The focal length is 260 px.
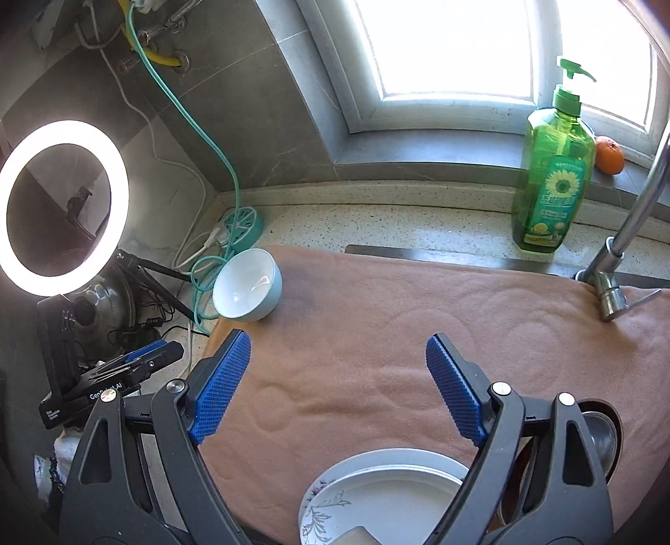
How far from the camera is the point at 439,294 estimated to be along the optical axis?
11.97 inches

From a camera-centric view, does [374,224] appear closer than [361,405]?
No

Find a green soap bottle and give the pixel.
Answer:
[552,180]

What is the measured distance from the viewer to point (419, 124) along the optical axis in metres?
0.415

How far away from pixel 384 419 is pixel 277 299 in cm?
20.6

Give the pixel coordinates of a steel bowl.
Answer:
[603, 436]

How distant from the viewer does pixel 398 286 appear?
329 mm

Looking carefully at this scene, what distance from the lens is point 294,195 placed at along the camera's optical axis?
20.51 inches

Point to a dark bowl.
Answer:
(596, 406)

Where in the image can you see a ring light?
[63,206]

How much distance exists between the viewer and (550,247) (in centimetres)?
28.6

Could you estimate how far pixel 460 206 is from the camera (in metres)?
0.397

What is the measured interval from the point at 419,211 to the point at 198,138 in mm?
483

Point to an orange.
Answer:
(609, 154)

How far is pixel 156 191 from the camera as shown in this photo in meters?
0.457

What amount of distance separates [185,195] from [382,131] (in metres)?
0.468

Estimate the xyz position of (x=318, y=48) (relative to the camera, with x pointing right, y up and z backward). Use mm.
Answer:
(-30, 375, -331)

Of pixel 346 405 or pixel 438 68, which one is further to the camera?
pixel 438 68

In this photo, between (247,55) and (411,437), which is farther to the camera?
(247,55)

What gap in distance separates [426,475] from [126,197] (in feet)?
1.680

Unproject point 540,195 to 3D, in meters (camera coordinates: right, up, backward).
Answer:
(0.245, 0.083, -0.230)

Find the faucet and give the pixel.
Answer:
[619,251]

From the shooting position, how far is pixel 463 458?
0.620 feet
